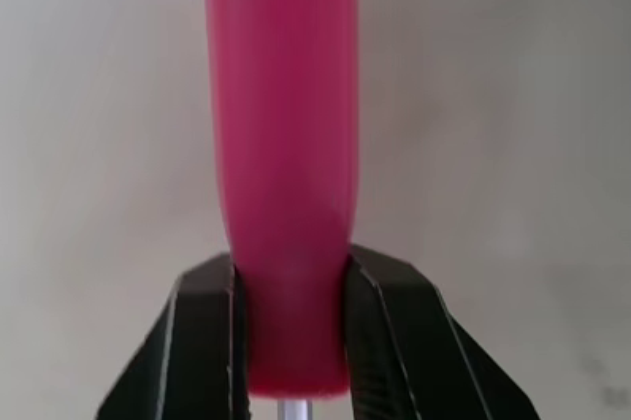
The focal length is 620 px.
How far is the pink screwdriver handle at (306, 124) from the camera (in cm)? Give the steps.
Actual size ≈ 1.9 cm
Opposite edges: (215, 126), (358, 124)
Apparent size = √((358 - 215)² + (126 - 124)²) = 143 px
Distance from the camera = focal length · actual size / apparent size = 620 · 1.9 / 143 = 8.2 cm
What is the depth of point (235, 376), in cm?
6.6
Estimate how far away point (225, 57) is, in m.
0.081
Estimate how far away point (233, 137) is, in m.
0.083
